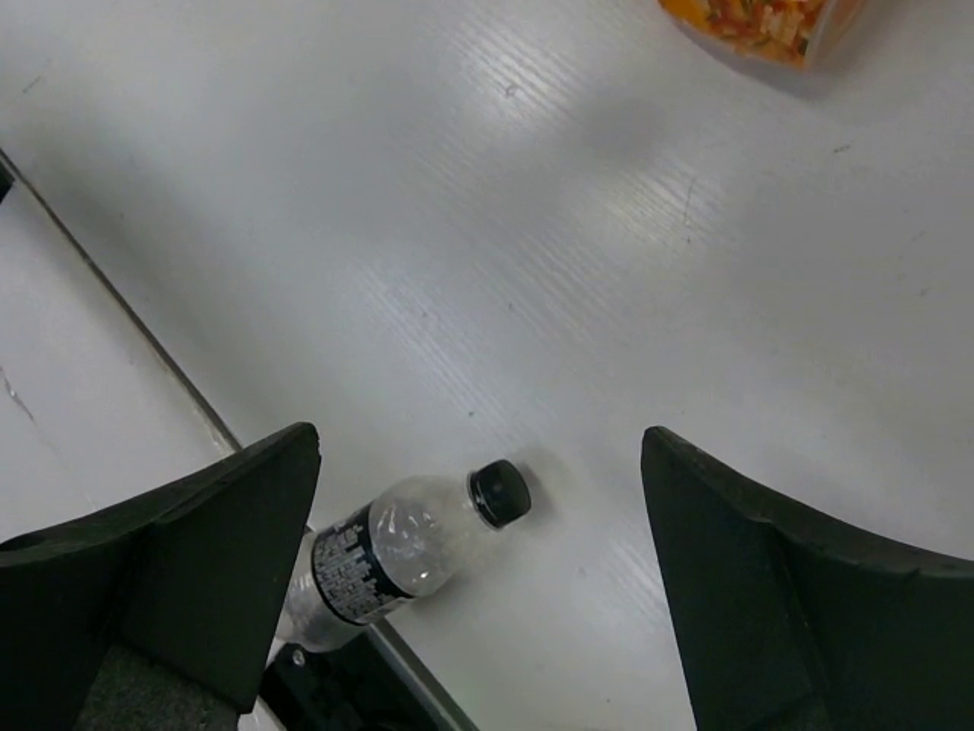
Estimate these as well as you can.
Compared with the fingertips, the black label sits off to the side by 6 cm left.
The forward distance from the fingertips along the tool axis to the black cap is 6 cm.
